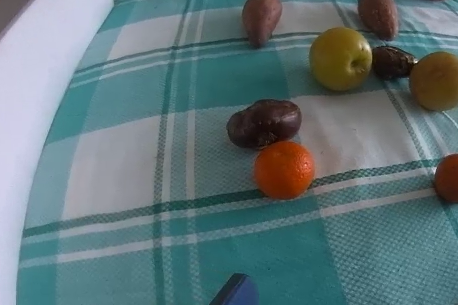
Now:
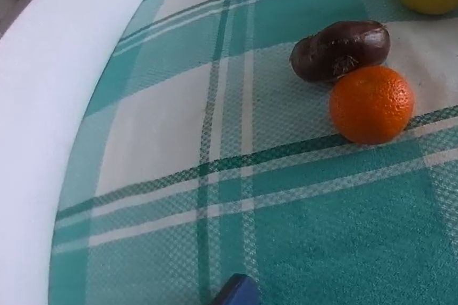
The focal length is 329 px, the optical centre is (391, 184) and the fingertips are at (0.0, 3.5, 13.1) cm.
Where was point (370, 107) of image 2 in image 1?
[283, 173]
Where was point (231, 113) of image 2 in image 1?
[177, 163]
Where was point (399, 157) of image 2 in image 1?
[302, 209]
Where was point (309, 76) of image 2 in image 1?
[240, 143]
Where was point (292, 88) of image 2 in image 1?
[225, 148]
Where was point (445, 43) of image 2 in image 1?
[345, 118]
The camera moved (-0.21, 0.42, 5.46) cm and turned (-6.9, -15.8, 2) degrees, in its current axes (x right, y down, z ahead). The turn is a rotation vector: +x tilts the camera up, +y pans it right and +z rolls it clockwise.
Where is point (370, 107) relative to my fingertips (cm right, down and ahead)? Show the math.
Match in image 1: (283, 173)
Lens distortion: too large to triangulate
Depth by eye ≈ 12.4 cm
Right of the camera = (x − centre x) × depth / focal length = (370 − 391) × 12.4 / 329 = -0.8 cm
Down from the camera = (y − centre y) × depth / focal length = (107 − 184) × 12.4 / 329 = -2.9 cm
From the fingertips = (right, down, depth) − fingertips = (-0.8, -2.9, 12.4) − (0.0, 3.5, 13.1) = (-0.8, -6.4, -0.7) cm
Between the fingers? no
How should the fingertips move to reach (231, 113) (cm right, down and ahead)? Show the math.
Match in image 1: (177, 163)
Lens distortion: too large to triangulate
Depth by eye ≈ 15.2 cm
Right of the camera ≈ -8.3 cm
Down from the camera ≈ -3.7 cm
From the fingertips = (right, down, depth) − fingertips = (-8.3, -3.7, 15.2) − (0.0, 3.5, 13.1) = (-8.3, -7.2, 2.1) cm
Between the fingers? no
